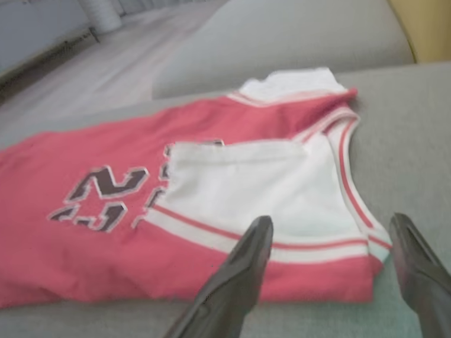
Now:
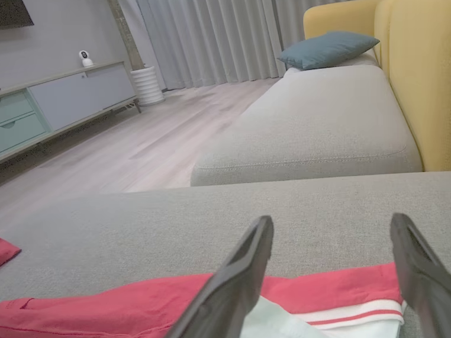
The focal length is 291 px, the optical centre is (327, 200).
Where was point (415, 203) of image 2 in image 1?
[406, 91]
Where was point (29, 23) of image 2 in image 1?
out of view
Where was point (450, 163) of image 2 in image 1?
[447, 57]
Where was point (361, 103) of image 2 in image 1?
out of view
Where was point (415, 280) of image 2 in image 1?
on the gripper
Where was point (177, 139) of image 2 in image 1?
[142, 67]
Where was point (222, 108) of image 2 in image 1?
[188, 29]
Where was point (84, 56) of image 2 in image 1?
out of view
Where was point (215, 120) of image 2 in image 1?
[181, 43]
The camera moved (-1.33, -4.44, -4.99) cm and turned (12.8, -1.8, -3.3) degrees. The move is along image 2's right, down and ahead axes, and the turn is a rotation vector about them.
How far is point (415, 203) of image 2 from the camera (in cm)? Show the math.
Match in image 1: (406, 91)
Lens distortion: small
Without the rotation = (406, 91) rotated by (-12.8, 1.8, 3.3) degrees = (415, 164)
Shift in y = 164 - 203 = -39 px
Pixels from centre = 164 - 200 = -36 px
Depth = (focal length * move down - pixels from centre * move ahead) / shift = (291 * (-4.44) - (-36) * (-4.99)) / (-39) = (-1292.04 - 179.64) / (-39) = -1471.68 / (-39) = 37.7 cm
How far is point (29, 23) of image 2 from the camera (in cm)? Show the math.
Match in image 1: out of view, so can't triangulate
Depth ≈ 212.2 cm
